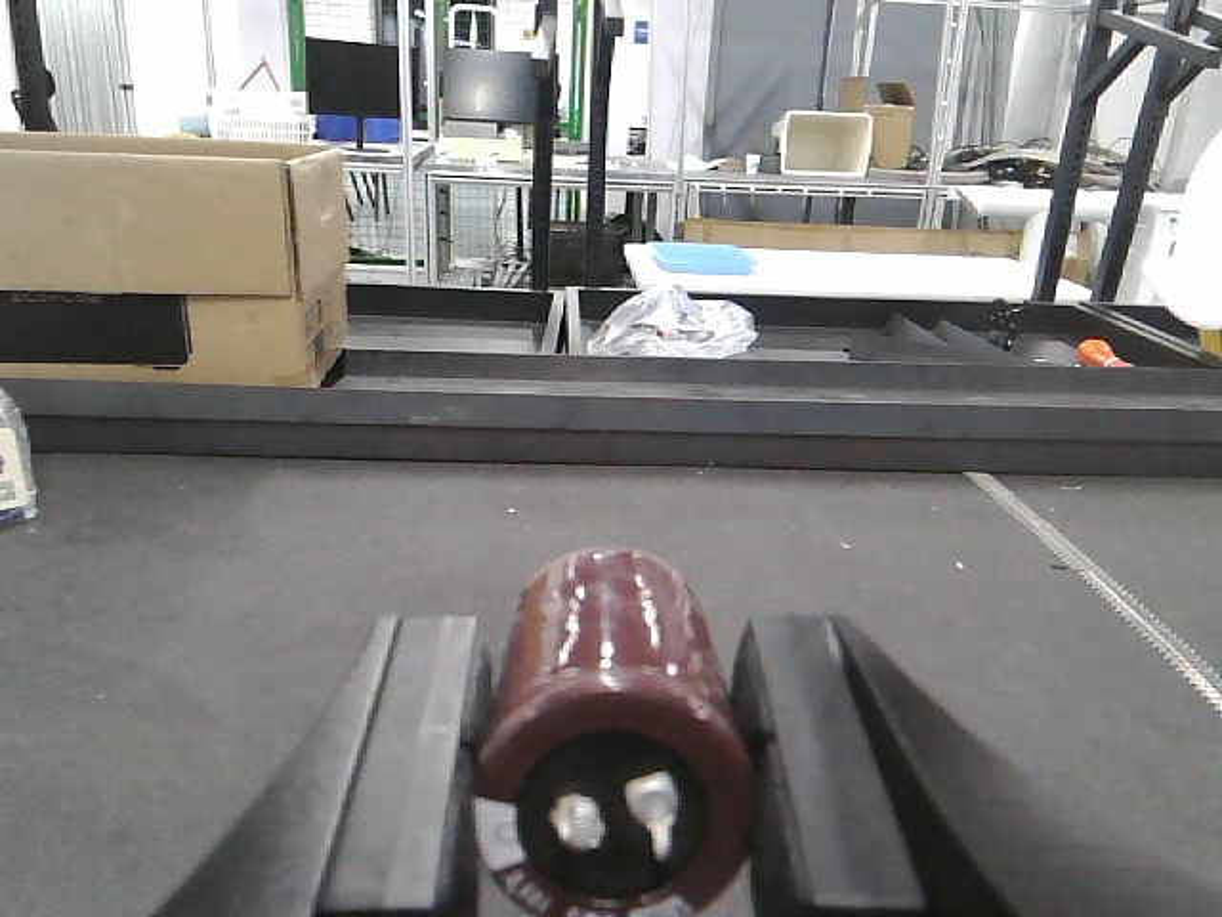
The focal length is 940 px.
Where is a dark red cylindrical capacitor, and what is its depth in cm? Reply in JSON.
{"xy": [611, 686], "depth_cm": 9.3}
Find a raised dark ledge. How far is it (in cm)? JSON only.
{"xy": [611, 411], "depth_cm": 94.4}
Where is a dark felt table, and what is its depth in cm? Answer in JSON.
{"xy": [230, 593], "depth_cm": 71.6}
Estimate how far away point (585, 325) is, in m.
1.774
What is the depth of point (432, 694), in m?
0.094
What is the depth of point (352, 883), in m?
0.072
